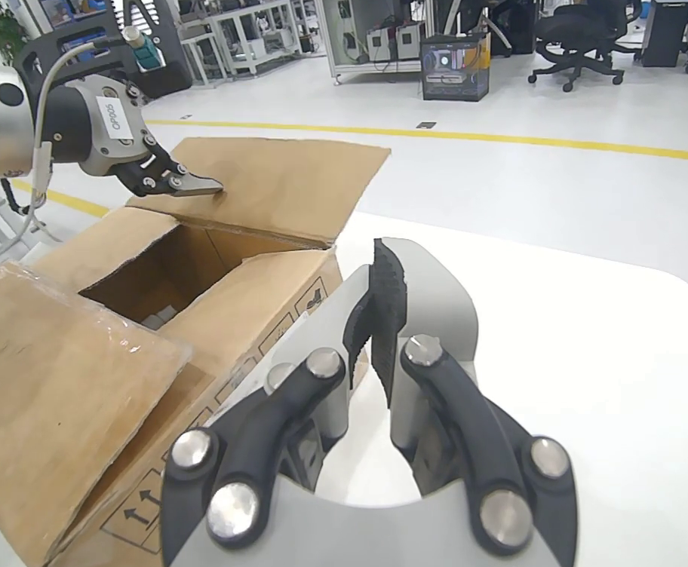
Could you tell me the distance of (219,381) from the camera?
226 millimetres

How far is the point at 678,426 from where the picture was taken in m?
0.27

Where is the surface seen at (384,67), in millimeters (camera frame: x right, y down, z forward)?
(343, -1924, 3140)

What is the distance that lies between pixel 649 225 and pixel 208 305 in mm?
1645

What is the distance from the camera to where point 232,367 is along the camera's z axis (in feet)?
0.76

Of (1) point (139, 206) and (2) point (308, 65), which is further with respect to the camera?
(2) point (308, 65)

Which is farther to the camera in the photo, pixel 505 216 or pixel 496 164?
pixel 496 164

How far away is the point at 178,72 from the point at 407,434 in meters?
0.26

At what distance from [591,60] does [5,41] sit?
247.57 inches

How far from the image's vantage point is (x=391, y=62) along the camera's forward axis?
10.230 ft

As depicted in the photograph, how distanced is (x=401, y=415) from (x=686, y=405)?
1.120 feet

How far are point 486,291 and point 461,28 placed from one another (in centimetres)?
299.4

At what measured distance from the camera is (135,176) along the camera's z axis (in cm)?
31.4

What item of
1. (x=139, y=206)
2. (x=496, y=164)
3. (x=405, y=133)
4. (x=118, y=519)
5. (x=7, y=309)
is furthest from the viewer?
(x=405, y=133)

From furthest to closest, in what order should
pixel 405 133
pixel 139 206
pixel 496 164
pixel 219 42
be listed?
pixel 219 42 > pixel 405 133 > pixel 496 164 > pixel 139 206

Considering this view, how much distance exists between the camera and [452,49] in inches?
97.28

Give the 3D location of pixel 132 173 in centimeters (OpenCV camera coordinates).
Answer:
(-17.6, -9.1, 31.2)

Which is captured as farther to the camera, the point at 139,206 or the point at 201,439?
the point at 139,206

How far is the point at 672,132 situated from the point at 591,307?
86.30 inches

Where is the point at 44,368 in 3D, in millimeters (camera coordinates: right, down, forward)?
(-180, 51, 230)

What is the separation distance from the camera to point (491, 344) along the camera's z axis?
0.37m

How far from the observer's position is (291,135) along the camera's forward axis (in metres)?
2.76

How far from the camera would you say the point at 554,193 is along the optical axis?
1557mm
